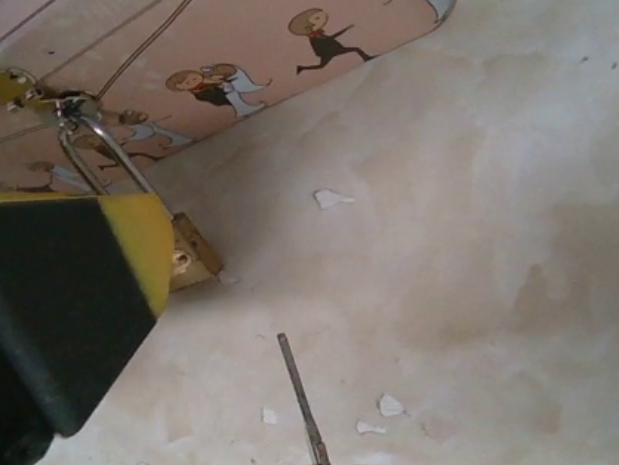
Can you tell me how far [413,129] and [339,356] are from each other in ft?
0.252

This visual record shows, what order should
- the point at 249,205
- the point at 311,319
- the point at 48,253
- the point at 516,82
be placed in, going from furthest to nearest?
the point at 249,205, the point at 311,319, the point at 516,82, the point at 48,253

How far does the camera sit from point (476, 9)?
18.3cm

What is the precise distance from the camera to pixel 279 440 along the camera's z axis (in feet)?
0.643

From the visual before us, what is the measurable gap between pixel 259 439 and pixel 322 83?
0.420 feet

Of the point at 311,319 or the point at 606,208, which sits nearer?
the point at 606,208

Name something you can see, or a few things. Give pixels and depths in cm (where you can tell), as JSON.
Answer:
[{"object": "key", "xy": [310, 424]}, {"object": "padlock", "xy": [196, 252], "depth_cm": 21.3}]

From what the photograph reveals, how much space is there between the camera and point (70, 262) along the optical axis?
13.8cm

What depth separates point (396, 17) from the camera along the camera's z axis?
181 millimetres

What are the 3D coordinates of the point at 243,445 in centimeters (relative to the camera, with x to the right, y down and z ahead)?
(-2.4, 7.6, 20.4)

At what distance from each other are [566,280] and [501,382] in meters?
0.033

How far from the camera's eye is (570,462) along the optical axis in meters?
0.143

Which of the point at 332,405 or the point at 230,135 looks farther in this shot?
the point at 230,135

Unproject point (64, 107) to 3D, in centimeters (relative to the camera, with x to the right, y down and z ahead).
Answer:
(-8.1, -4.1, 19.7)

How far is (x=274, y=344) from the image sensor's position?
0.671 feet

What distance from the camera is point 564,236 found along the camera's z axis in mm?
155

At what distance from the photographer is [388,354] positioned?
179 mm

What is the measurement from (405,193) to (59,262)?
0.337 feet
